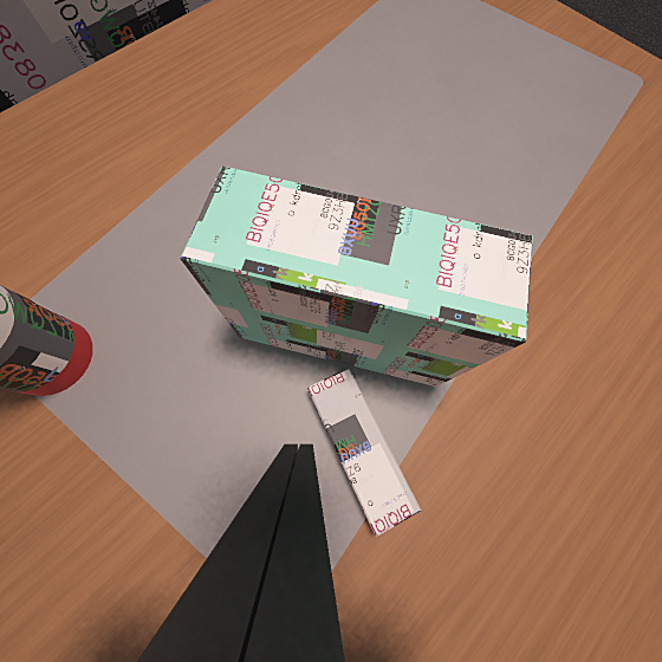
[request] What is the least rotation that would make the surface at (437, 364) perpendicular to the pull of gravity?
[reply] 90 degrees.
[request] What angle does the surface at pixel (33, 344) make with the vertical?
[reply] 0 degrees.
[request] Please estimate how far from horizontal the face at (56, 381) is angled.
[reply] 90 degrees.
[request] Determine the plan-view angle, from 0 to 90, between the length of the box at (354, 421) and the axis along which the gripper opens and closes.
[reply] 64 degrees.
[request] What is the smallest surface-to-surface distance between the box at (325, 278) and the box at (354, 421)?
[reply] 0.4 cm.
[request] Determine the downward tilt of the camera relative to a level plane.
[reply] 71 degrees.
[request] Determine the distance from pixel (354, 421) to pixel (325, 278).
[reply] 8.6 cm.
